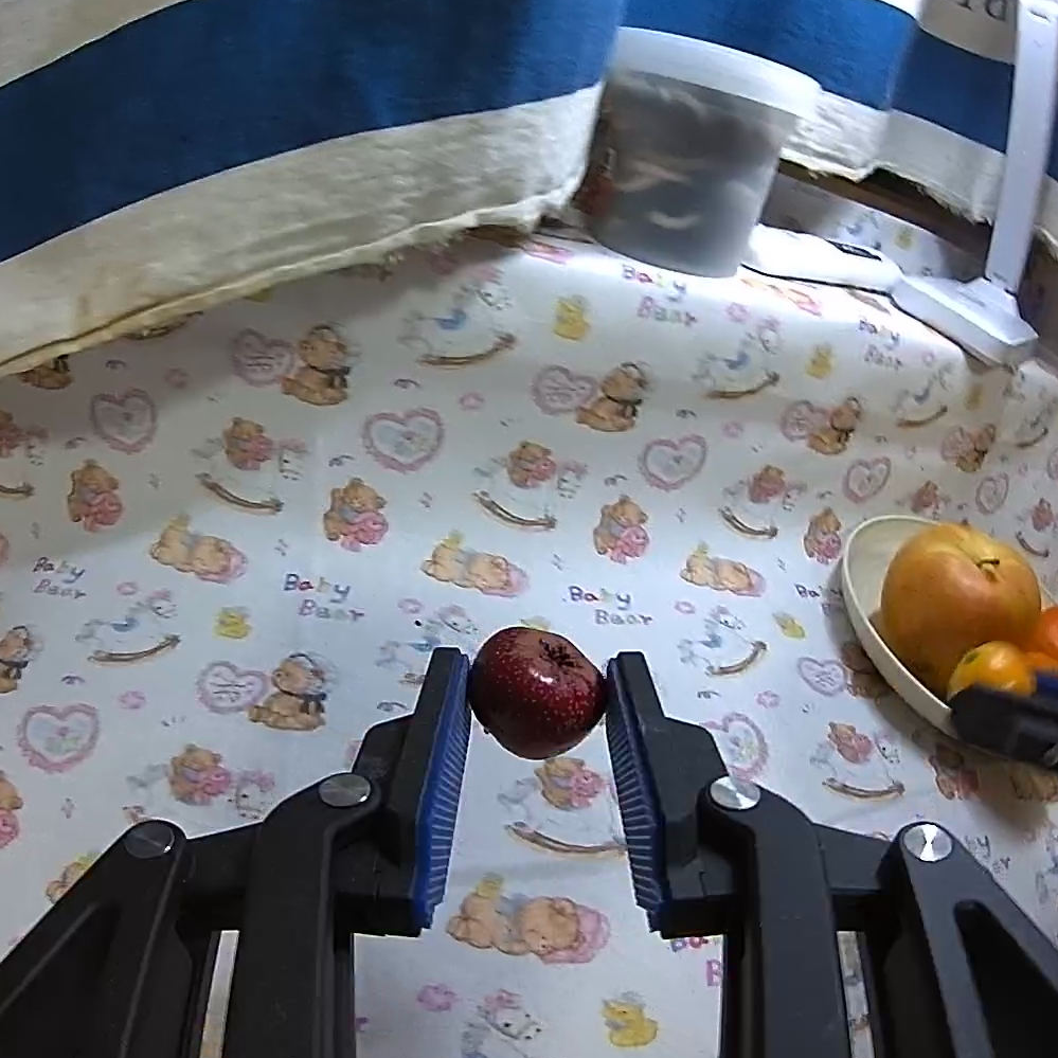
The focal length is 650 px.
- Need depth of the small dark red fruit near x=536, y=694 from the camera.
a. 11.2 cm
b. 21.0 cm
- a. 11.2 cm
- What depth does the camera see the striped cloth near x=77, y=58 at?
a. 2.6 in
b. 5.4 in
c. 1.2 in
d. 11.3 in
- b. 5.4 in
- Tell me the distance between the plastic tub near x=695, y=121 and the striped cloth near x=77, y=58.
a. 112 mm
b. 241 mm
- b. 241 mm
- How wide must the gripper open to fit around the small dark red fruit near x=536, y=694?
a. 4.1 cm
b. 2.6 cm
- b. 2.6 cm
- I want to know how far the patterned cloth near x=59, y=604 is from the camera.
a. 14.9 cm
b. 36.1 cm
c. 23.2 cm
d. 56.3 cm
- c. 23.2 cm
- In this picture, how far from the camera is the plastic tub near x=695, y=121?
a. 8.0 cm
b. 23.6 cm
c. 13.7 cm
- b. 23.6 cm
